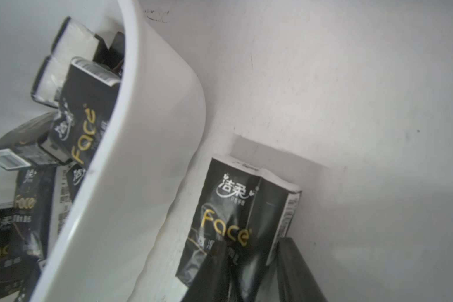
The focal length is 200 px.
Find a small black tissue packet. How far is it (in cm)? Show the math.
Position in the image: (248, 202)
Edge pixels: (193, 216), (276, 242)
Size in pixels = sqrt((276 - 193)**2 + (242 - 216)**2) = 87 px
Physical size ~ 3.9 cm
Distance from the camera = focal length * physical size / size in pixels = 200 * 3.9 / 87 = 9.0 cm
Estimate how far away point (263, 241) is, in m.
0.081
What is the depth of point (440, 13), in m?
0.090
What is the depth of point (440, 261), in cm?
7.9
